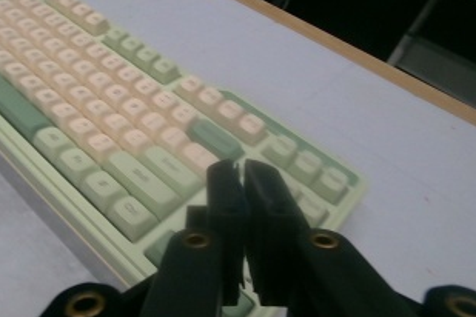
Query: How long do you think the Ctrl key at (130, 216) is? (Unit: millimeters)
Result: 22 millimeters
Query: Depth reading at the Ctrl key at (130, 216)? (Unit: millimeters)
Result: 173 millimeters
Query: How wide is the Ctrl key at (130, 216) where the fingers would close on it? (Unit: millimeters)
Result: 16 millimeters
